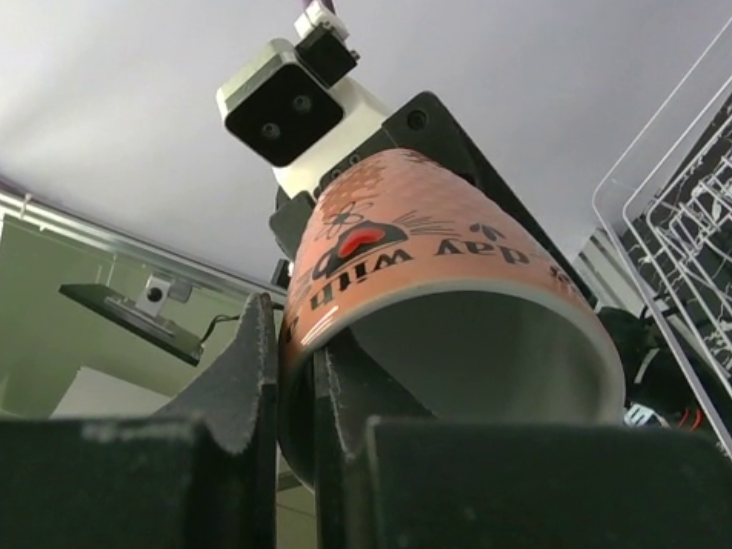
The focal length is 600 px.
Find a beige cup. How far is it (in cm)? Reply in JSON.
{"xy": [414, 263], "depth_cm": 11.0}
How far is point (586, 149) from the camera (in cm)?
83.3
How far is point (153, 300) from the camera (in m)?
0.93
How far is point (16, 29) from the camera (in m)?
0.82
